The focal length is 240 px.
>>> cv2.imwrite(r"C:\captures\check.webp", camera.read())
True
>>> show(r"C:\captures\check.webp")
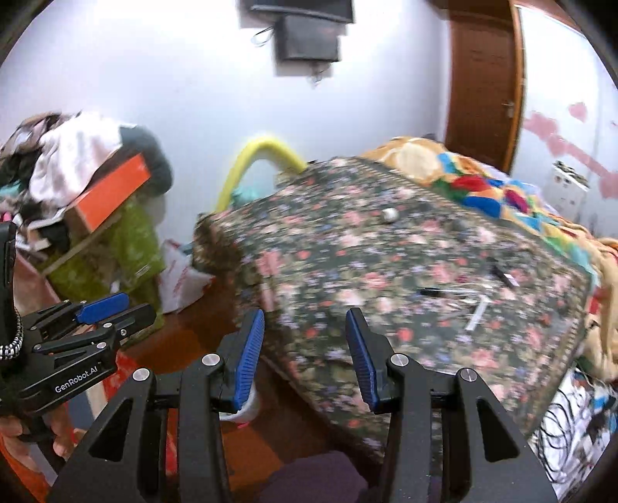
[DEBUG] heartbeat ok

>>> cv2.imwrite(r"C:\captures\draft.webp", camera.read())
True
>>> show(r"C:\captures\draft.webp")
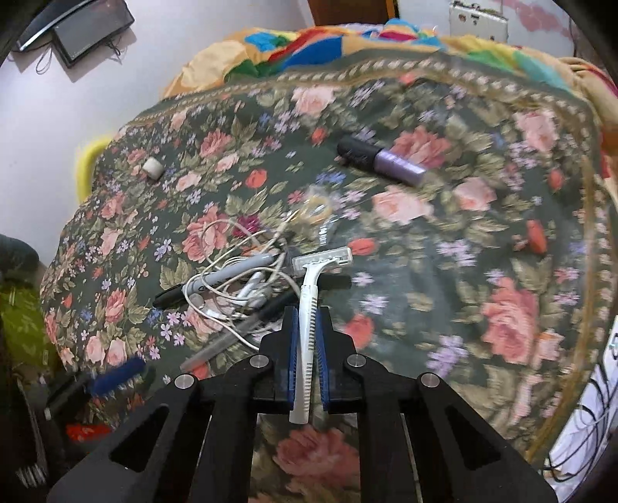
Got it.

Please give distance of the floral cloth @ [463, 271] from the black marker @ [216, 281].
18.0 centimetres
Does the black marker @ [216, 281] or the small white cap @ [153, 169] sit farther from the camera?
the small white cap
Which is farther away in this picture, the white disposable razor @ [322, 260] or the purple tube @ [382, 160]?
the purple tube
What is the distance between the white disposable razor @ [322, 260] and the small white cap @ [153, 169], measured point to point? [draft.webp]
32.9 centimetres
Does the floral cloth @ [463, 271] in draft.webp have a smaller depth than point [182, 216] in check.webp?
yes
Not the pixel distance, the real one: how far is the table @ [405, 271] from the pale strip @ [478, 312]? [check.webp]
17.9 centimetres
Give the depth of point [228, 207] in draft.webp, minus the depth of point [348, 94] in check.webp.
-108.8 centimetres
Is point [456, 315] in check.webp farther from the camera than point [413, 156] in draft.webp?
yes
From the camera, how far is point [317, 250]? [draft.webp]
17.7 centimetres
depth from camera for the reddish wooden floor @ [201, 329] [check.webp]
90.5 centimetres
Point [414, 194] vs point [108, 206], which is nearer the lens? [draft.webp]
point [414, 194]
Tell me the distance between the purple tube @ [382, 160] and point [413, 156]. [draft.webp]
3.5 centimetres
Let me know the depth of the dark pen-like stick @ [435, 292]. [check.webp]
40.8 centimetres
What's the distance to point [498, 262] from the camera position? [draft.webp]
12.8 centimetres
